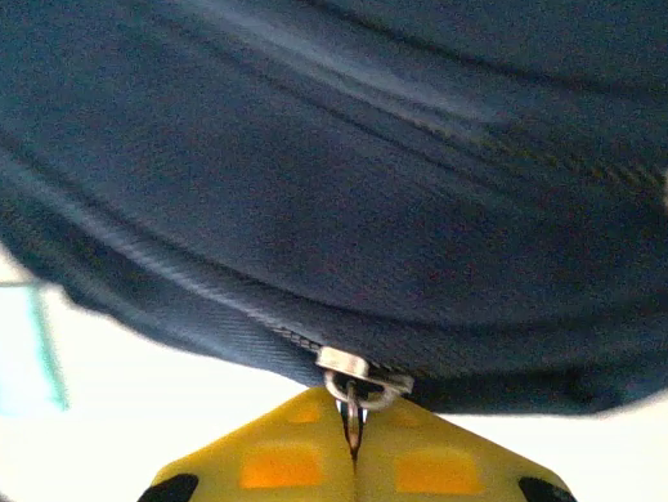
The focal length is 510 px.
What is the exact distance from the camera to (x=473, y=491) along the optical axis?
6.5 centimetres

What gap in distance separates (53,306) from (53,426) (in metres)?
0.081

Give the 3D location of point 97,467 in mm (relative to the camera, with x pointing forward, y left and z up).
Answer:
(299, 137, -126)

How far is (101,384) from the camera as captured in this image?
277 millimetres

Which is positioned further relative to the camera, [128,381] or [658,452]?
[128,381]

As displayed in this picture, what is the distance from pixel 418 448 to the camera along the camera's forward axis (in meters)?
0.071

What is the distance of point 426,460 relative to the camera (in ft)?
0.247

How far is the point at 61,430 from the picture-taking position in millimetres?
305

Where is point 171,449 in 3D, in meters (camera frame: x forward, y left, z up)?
(0.266, 0.084, -0.103)

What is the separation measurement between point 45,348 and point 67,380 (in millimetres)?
22

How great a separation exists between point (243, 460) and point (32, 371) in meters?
0.275

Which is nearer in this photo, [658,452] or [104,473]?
[658,452]

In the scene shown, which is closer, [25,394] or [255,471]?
[255,471]

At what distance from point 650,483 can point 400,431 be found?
0.450 feet

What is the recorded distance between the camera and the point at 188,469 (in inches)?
2.64

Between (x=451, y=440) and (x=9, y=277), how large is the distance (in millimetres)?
293

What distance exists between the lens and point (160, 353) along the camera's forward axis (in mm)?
250

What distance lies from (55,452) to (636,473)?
0.311 metres

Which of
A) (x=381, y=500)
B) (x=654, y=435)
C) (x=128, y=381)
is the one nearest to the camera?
(x=381, y=500)

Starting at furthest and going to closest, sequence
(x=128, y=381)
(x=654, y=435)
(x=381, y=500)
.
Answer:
(x=128, y=381) → (x=654, y=435) → (x=381, y=500)

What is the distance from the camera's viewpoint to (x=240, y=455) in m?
0.072

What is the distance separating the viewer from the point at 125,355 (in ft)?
0.861

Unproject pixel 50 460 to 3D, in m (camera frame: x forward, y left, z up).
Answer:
(0.318, 0.174, -0.129)
